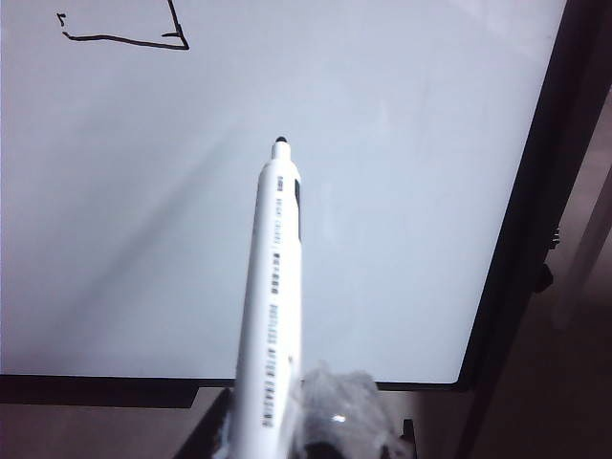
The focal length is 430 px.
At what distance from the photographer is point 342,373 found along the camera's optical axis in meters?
0.520

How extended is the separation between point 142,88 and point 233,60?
2.71 inches

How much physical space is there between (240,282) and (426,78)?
0.838 ft

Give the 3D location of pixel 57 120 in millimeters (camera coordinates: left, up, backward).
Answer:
(185, 78, -319)

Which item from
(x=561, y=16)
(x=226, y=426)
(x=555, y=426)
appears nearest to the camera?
(x=226, y=426)

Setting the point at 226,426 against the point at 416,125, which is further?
the point at 416,125

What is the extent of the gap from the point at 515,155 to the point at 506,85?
0.191ft

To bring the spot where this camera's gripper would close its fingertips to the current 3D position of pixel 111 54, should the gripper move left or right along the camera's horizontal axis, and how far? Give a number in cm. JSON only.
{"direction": "left", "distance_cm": 12.3}

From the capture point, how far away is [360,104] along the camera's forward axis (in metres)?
0.305

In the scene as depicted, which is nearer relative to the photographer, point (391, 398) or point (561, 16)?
point (561, 16)

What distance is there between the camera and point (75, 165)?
1.137 ft

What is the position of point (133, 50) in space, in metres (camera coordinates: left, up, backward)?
(0.117, 0.117, -0.286)

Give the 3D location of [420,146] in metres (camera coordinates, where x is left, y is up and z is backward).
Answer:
(-0.082, 0.061, -0.326)

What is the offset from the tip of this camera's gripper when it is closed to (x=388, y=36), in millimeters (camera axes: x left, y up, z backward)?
(-58, 158, -180)

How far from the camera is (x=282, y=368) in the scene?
94 millimetres

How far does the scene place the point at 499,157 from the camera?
0.331m

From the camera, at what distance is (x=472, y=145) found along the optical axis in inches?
12.78

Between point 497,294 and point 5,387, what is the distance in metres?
0.589

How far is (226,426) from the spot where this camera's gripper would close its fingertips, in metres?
0.015

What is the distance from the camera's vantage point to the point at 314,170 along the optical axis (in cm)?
34.4

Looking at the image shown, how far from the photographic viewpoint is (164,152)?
33.6 cm

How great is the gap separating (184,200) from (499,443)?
1.179 meters

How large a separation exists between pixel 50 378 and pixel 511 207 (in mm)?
566

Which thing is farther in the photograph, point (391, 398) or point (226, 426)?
point (391, 398)

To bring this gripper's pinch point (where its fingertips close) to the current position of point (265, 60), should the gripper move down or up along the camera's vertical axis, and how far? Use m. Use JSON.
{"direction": "up", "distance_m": 0.147}

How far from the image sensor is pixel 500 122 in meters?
0.312

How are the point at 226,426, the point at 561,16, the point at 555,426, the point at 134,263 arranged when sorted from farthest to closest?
the point at 555,426, the point at 134,263, the point at 561,16, the point at 226,426
